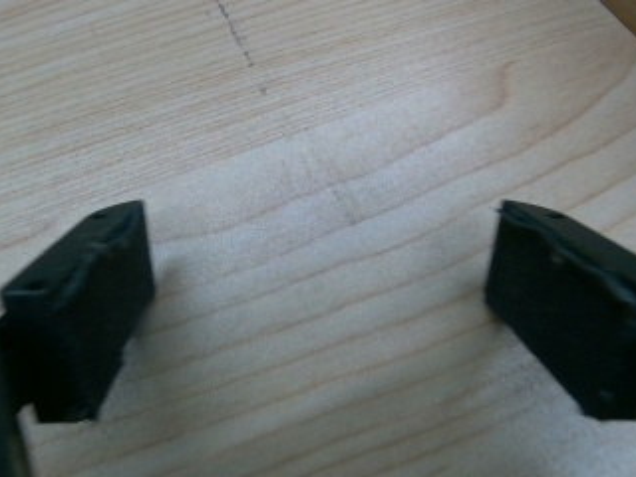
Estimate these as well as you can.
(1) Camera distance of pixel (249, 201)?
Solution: Approx. 10.9 cm
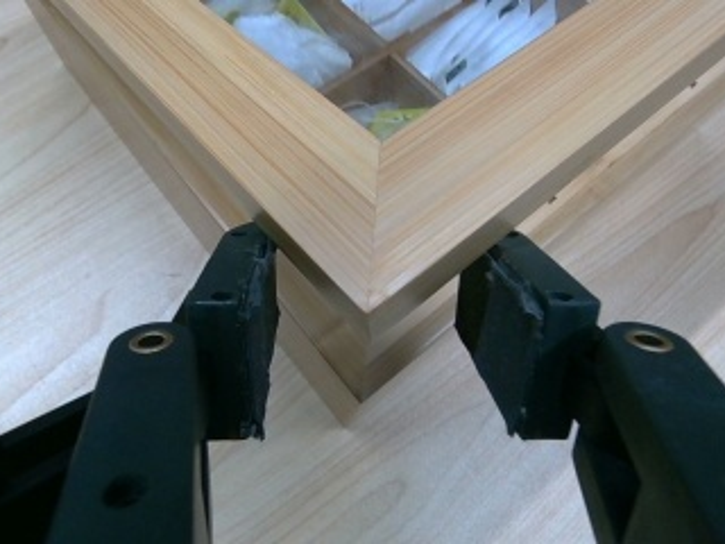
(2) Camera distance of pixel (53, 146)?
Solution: Approx. 22.3 cm
